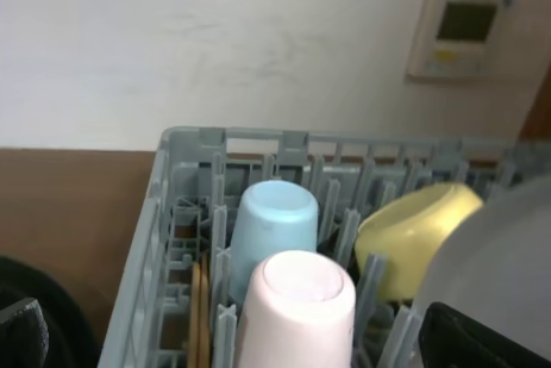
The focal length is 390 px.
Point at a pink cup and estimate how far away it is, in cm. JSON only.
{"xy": [295, 326], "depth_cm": 19.0}
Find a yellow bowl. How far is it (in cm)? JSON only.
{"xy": [406, 229], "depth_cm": 27.3}
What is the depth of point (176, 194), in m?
0.46
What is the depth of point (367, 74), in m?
0.60
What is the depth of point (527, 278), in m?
0.22
